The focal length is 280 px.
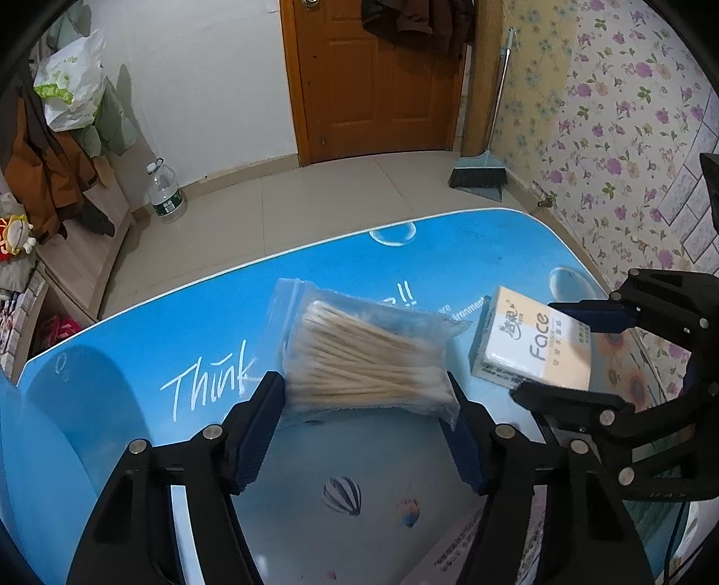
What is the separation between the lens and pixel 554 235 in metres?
0.192

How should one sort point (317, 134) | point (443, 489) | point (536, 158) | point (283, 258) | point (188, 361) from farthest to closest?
point (317, 134), point (536, 158), point (283, 258), point (188, 361), point (443, 489)

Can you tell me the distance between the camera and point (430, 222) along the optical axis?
0.640 ft

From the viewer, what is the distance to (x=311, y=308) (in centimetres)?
13.0

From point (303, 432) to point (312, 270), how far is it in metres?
0.096

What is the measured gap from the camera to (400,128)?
1.247 metres

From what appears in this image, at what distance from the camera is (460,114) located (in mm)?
1215

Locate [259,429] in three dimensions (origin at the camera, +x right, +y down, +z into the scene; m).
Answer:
(-0.033, 0.041, 0.080)

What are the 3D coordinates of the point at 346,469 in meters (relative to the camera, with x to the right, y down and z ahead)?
(-0.005, 0.070, 0.103)

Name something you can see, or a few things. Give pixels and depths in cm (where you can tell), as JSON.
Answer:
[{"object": "blue printed table", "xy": [180, 315], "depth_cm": 15.1}, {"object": "pack", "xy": [530, 333], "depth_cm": 11.4}, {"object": "wooden door", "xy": [382, 77], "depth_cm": 98.3}, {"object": "water bottle", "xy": [166, 194]}]

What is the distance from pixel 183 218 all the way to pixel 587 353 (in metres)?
1.468

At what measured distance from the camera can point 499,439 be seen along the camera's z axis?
6.7cm

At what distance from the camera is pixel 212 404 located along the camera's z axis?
118 millimetres

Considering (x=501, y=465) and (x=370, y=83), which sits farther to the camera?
(x=370, y=83)

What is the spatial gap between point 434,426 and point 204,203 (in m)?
1.442

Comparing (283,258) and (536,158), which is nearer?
(283,258)

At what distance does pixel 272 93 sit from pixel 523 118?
3.788 feet

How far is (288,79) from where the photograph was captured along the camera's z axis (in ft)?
2.938
